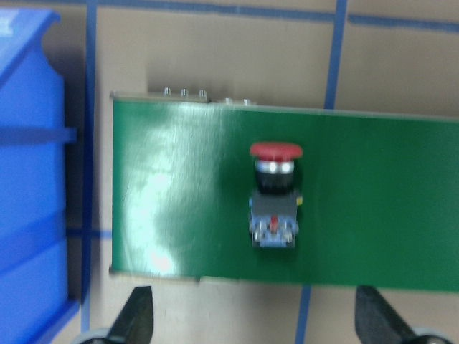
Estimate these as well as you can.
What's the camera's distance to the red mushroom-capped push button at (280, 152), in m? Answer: Approx. 0.264 meters.
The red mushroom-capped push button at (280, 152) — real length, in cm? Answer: Approx. 4.2 centimeters.
